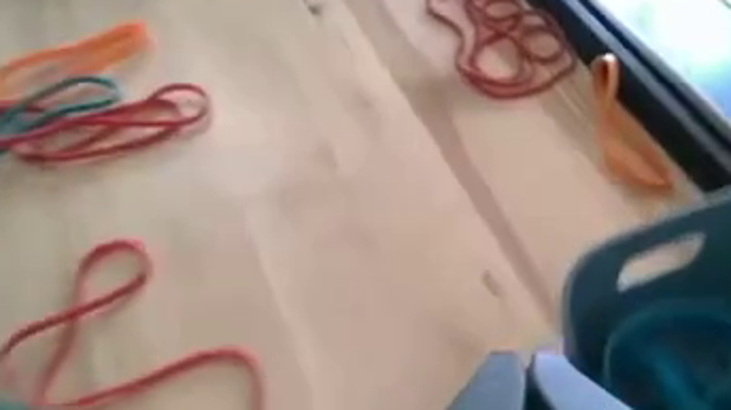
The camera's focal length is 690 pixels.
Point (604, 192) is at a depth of 11 inches.
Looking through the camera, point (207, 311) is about 10 inches away.
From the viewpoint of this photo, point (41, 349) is 10 inches away.
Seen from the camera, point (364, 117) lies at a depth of 13 inches.
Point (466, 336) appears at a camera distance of 9 inches.
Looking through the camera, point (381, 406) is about 9 inches away.
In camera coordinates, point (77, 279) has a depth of 10 inches.
